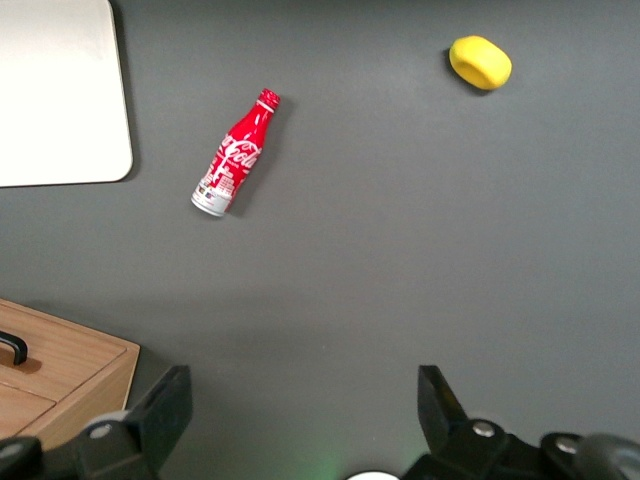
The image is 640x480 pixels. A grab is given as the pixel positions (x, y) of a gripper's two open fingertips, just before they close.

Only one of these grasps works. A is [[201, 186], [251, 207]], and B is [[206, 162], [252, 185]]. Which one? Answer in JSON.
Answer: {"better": "B", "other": "off_balance"}

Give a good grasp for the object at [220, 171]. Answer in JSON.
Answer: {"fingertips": [[219, 139], [262, 165]]}

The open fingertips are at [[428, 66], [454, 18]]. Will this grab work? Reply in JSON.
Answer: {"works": false, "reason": "misses"}

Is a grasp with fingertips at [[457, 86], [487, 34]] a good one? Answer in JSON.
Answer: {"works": true}

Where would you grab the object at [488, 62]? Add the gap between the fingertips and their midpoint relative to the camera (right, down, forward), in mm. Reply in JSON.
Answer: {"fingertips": [[461, 90], [492, 37]], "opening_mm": 80, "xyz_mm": [209, -242, 524]}

